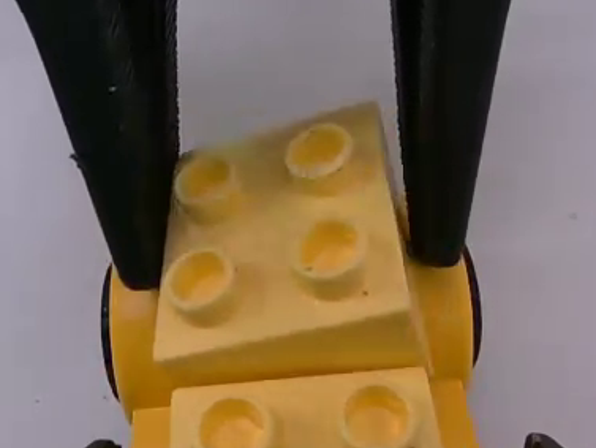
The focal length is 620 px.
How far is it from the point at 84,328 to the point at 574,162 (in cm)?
12.0

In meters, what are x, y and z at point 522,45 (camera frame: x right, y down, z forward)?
(0.067, -0.053, 0.183)

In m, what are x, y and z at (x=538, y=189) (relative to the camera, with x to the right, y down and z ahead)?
(0.057, -0.008, 0.147)

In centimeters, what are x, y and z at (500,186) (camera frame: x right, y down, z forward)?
(4.9, -0.9, 14.8)

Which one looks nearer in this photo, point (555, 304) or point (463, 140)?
point (463, 140)

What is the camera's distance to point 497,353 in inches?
4.72

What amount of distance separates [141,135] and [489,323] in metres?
0.079

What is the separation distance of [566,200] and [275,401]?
100 millimetres

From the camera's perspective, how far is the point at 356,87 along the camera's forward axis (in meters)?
0.174

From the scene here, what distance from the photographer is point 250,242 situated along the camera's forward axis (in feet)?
0.275

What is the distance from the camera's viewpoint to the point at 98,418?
11.6 centimetres

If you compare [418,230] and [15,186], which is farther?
[15,186]

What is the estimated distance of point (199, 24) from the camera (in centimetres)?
19.8

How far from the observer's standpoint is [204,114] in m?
0.170

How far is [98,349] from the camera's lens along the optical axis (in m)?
0.125

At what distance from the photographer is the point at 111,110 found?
7.6 centimetres

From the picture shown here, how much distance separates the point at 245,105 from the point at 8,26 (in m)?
0.090

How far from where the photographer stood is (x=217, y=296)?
0.077 m

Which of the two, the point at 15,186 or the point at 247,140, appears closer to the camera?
the point at 247,140

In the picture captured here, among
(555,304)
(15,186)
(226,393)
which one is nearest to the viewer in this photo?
(226,393)

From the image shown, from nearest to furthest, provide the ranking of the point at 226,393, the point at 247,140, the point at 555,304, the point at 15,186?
1. the point at 226,393
2. the point at 247,140
3. the point at 555,304
4. the point at 15,186

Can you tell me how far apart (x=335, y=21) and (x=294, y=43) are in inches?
0.66
